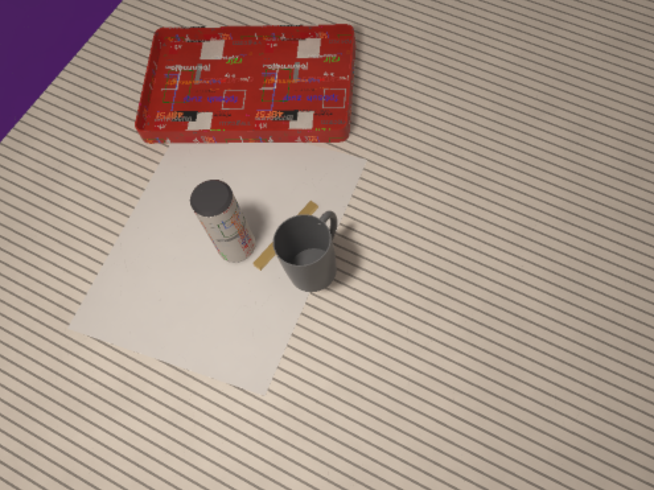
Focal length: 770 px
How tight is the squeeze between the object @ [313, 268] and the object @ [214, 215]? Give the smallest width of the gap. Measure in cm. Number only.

5

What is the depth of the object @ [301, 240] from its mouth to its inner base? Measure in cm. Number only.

8

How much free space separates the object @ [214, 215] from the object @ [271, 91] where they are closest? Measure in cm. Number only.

15

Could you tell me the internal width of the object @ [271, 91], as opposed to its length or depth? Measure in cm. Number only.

19

